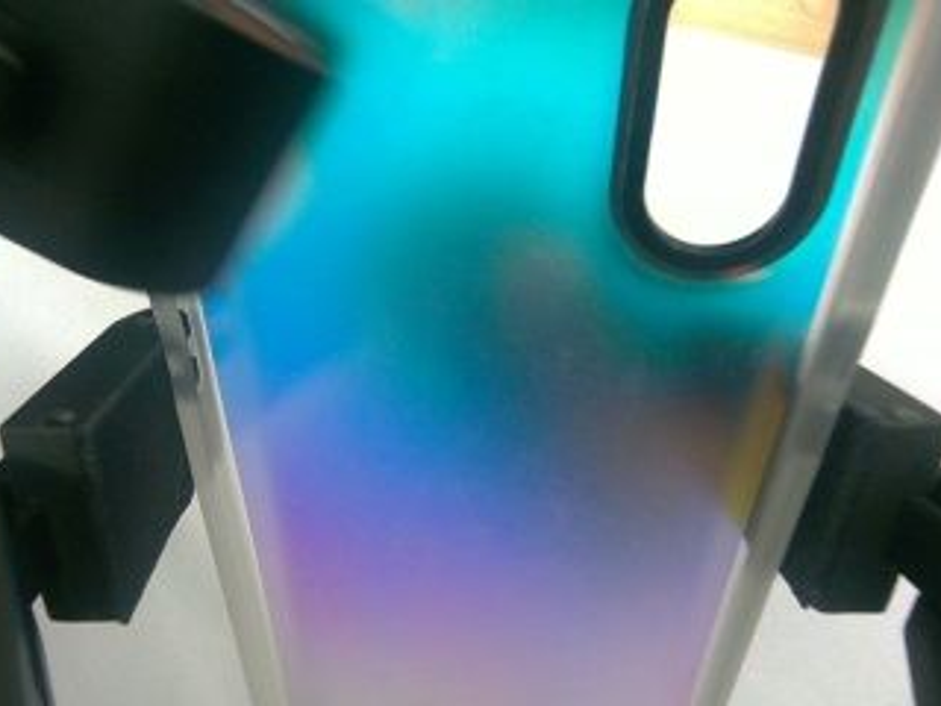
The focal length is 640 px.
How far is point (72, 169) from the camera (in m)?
0.05
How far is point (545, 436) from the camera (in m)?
0.08
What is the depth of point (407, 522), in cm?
8.4
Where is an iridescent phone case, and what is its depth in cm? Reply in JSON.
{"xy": [527, 383], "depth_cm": 7.4}
